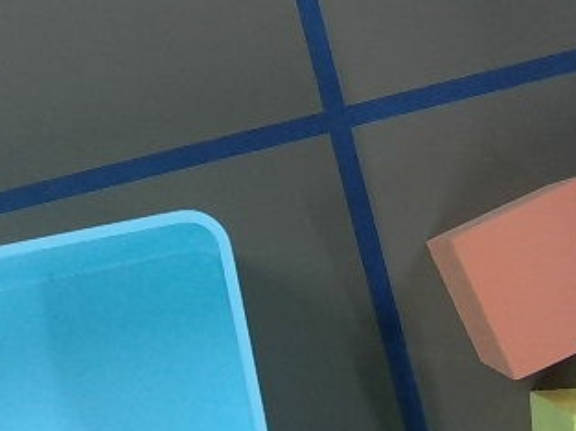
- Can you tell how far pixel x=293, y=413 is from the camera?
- 0.387 meters
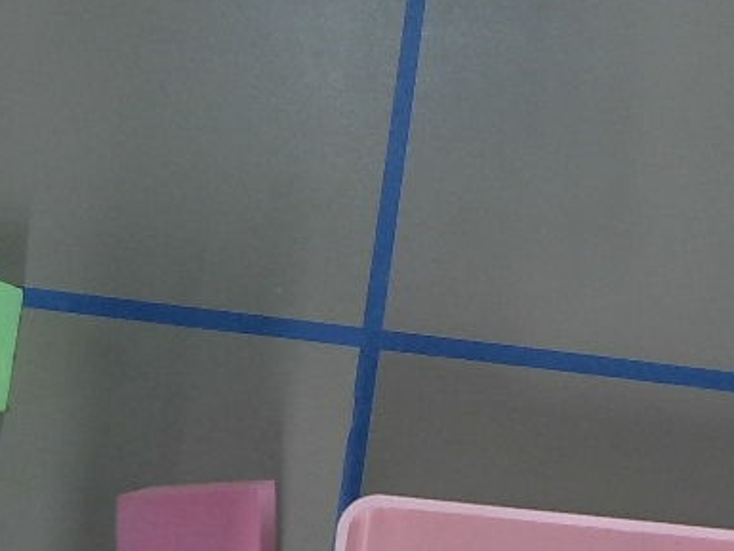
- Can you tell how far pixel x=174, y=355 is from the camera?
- 0.441 meters
